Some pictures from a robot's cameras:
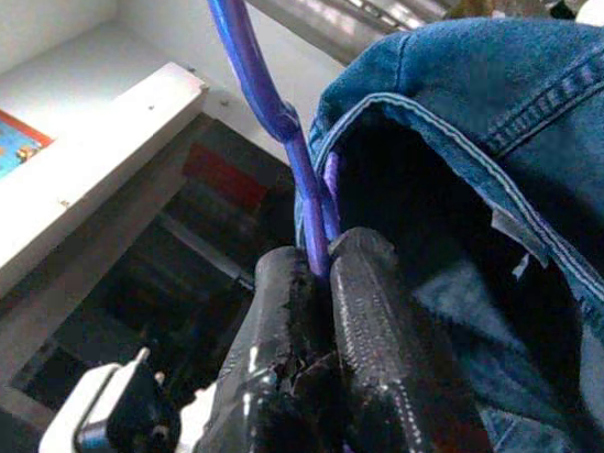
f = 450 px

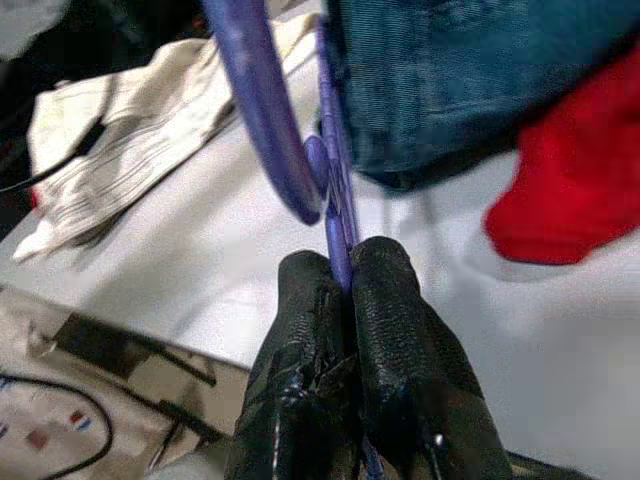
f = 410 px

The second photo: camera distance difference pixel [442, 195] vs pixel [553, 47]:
8.6 cm
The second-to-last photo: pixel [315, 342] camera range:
6.7 cm
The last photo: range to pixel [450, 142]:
19.8 cm
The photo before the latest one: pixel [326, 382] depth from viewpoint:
6.3 cm
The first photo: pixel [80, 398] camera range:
18.6 cm
